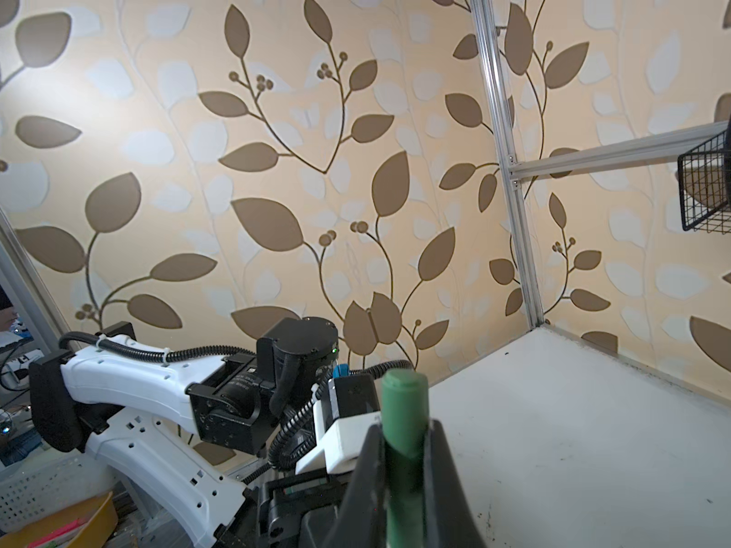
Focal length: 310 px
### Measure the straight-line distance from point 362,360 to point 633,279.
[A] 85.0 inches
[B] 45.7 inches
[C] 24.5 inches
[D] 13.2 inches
[C] 24.5 inches

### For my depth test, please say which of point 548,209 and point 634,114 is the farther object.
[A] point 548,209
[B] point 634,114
[A] point 548,209

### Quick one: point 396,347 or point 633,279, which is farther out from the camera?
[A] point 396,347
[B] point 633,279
[A] point 396,347

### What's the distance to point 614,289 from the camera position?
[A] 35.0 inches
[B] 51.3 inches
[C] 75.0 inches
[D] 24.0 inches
[D] 24.0 inches

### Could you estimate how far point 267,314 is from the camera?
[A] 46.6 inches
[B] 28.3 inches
[B] 28.3 inches

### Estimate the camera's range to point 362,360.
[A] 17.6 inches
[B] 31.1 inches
[B] 31.1 inches

